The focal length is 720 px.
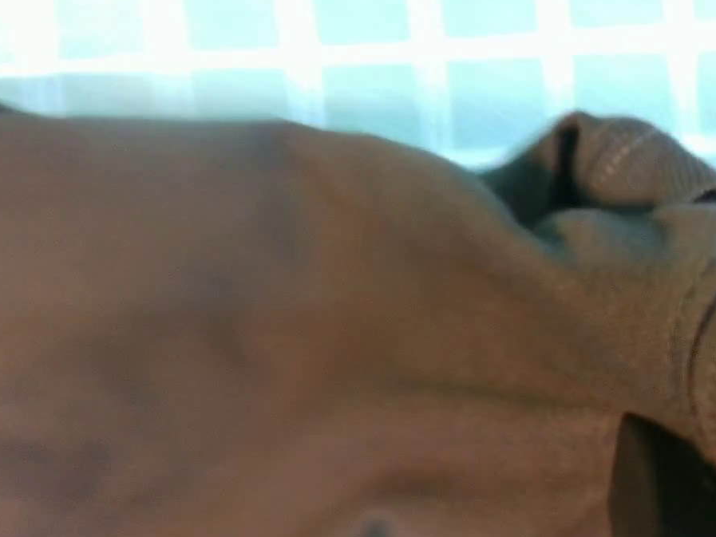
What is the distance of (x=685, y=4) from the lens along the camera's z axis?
264 millimetres

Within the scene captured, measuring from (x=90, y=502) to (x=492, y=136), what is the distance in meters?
0.206

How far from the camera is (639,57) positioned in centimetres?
26.6

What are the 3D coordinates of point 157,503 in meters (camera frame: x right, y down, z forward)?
(-0.075, 0.088, 0.278)

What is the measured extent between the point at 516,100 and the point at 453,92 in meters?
0.024

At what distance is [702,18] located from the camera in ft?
0.868

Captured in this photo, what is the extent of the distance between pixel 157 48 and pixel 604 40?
0.541 feet

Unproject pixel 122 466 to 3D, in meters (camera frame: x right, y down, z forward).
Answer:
(-0.088, 0.075, 0.280)

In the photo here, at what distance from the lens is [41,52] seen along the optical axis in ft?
0.907

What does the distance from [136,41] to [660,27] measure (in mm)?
193

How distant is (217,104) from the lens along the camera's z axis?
276mm

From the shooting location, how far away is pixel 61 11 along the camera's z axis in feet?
0.900

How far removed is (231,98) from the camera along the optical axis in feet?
0.905

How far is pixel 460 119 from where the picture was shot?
27.3cm

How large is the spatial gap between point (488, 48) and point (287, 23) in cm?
7.5

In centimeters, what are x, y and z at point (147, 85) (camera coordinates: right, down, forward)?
(-7.7, -6.8, 27.7)

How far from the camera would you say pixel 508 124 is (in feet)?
0.893

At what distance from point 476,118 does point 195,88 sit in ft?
0.345
